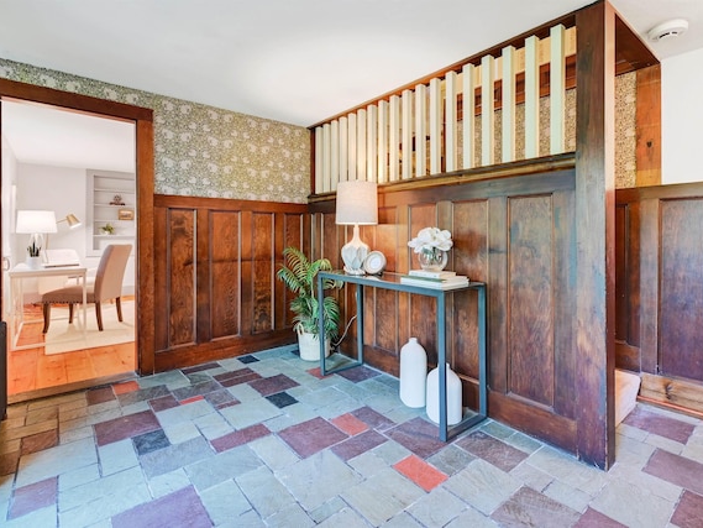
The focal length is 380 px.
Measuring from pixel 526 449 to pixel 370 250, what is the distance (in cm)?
174

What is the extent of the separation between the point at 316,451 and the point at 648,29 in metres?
2.87

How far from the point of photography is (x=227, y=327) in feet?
11.3

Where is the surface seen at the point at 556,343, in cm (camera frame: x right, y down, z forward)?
(108, 42, 203)

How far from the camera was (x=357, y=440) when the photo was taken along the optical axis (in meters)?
2.05

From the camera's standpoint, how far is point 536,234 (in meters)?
2.08

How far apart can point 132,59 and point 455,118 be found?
2104 millimetres

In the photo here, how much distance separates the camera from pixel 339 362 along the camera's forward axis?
3344 millimetres

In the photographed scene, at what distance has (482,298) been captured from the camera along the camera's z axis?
2249mm

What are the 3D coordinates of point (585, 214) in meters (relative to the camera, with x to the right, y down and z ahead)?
(1.13, -0.24, 1.85)

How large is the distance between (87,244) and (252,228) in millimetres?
4718

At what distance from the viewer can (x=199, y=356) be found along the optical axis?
3.29 metres

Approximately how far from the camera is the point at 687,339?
2.41 metres

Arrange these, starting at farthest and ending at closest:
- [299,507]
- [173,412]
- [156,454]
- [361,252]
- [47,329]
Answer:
[47,329] > [361,252] > [173,412] > [156,454] > [299,507]

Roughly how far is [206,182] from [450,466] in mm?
2797

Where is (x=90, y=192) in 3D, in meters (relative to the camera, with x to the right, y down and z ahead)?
(-4.47, -1.23, 6.59)

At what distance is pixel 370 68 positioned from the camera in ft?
8.35

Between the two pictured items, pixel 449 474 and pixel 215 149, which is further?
pixel 215 149

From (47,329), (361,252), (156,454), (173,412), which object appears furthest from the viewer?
(47,329)

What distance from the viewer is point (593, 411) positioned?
1.85 metres

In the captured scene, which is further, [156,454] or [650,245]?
[650,245]

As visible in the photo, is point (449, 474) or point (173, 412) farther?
point (173, 412)

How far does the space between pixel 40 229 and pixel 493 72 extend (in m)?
4.42
